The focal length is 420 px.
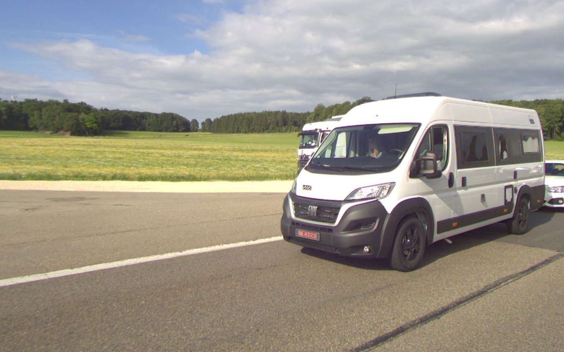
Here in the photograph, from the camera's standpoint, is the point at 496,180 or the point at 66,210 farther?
the point at 66,210

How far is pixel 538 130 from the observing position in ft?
28.1

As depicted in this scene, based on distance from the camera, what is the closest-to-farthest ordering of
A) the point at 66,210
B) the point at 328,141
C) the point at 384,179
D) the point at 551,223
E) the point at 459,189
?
1. the point at 384,179
2. the point at 459,189
3. the point at 328,141
4. the point at 551,223
5. the point at 66,210

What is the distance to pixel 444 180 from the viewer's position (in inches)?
237

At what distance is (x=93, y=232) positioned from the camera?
8.10m

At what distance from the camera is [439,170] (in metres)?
6.02

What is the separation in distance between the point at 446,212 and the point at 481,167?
4.16 feet

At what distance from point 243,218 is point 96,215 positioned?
376 centimetres

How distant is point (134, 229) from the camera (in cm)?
836

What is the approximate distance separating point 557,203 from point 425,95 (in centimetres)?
745

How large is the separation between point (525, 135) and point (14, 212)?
1212 cm

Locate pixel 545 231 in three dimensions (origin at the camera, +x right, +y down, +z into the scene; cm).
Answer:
(523, 106, 826)

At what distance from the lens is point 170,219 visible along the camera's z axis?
9.83 metres

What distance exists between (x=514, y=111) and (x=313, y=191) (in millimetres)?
4679

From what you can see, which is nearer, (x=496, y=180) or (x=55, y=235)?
(x=496, y=180)

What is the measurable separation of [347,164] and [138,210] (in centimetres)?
732

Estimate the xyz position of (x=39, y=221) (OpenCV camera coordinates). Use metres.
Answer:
(-5.43, 0.99, 9.45)

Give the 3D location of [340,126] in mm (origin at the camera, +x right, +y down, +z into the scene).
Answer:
(999, -811, 7074)

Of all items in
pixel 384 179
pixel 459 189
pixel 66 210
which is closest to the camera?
pixel 384 179

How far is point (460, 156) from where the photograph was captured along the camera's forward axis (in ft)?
20.7

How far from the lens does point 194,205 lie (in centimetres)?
1251

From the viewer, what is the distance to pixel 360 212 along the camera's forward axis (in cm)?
527

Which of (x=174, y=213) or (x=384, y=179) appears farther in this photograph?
(x=174, y=213)
